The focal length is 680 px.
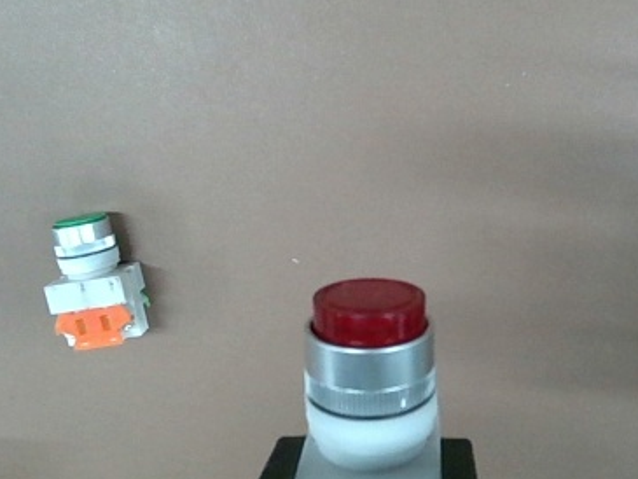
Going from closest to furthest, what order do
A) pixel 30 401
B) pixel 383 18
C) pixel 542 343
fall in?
pixel 383 18
pixel 542 343
pixel 30 401

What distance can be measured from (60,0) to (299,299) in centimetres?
18.4

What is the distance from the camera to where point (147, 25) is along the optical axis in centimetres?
33.7

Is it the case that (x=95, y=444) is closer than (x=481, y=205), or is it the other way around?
(x=481, y=205)

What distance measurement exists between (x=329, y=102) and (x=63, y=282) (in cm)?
15.4

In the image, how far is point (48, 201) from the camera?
0.361m

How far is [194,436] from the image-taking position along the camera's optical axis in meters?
0.384

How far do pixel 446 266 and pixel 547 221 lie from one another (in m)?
0.058

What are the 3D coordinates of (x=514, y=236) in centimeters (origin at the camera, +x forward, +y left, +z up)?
(34.5, -10.3, 0.1)

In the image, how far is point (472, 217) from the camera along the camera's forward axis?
0.344m

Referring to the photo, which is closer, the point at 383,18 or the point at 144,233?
the point at 383,18

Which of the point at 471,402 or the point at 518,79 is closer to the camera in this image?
the point at 518,79

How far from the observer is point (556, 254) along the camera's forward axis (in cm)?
34.5

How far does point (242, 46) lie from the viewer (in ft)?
1.100

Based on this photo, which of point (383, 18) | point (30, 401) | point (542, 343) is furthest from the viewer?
point (30, 401)

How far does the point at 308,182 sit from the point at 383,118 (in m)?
0.050

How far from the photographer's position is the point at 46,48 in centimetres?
34.4

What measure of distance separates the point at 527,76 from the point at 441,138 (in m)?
0.053

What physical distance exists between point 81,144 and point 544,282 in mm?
246

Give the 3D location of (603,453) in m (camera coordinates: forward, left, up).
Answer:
(0.368, -0.163, -0.123)

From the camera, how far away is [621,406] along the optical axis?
0.361 meters

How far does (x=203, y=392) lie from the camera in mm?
378

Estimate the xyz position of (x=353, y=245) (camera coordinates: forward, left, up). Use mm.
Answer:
(353, -19, -3)
